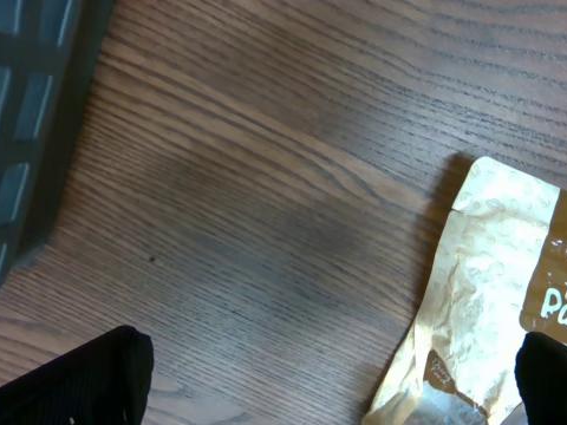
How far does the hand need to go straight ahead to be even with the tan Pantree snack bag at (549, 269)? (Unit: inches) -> 2.9
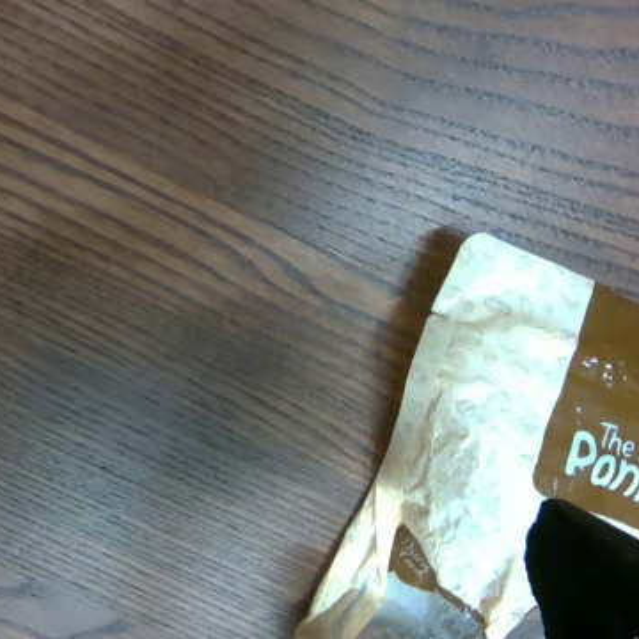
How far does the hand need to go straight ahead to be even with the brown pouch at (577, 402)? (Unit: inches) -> 2.9
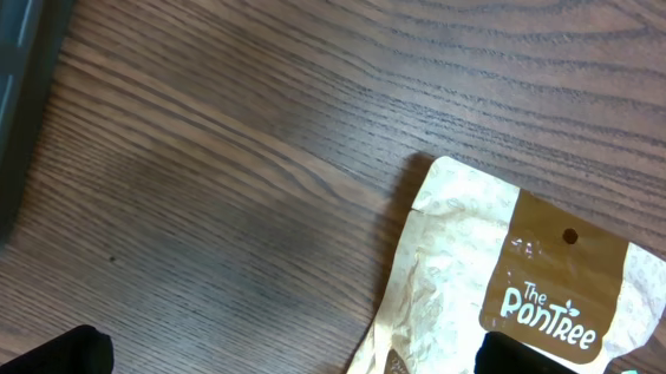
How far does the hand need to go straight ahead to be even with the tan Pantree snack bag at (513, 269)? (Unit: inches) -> 2.9
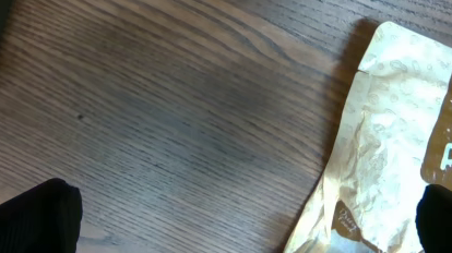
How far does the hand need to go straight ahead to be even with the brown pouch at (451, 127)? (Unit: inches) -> 2.9
